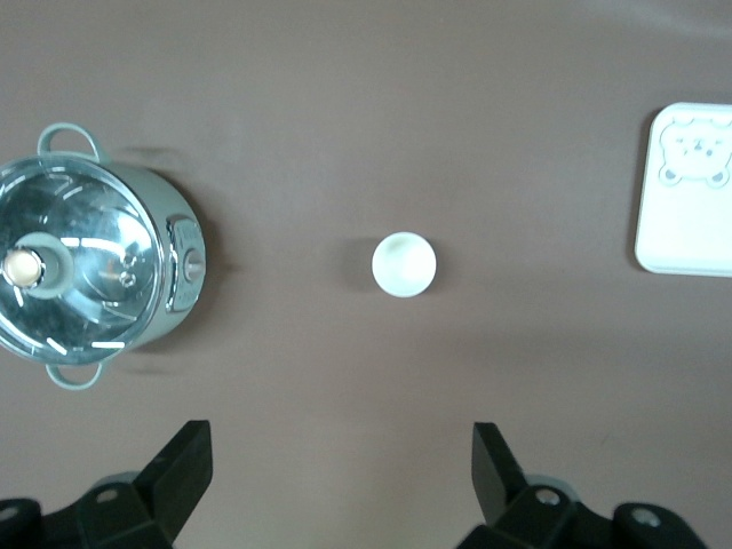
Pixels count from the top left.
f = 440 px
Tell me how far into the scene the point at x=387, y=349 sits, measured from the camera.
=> 637 millimetres
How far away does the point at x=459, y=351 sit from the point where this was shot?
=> 634 millimetres
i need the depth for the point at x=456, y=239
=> 615 millimetres
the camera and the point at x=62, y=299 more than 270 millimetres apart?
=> yes
